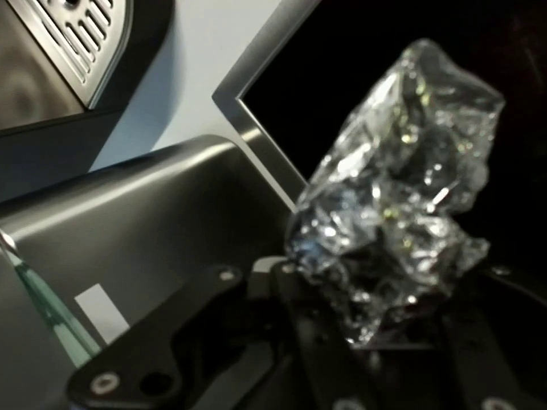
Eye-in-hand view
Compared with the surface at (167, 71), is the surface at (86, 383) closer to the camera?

Yes.

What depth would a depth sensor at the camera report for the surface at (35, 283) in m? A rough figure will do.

0.16 metres.

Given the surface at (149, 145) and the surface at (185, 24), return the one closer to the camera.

The surface at (185, 24).

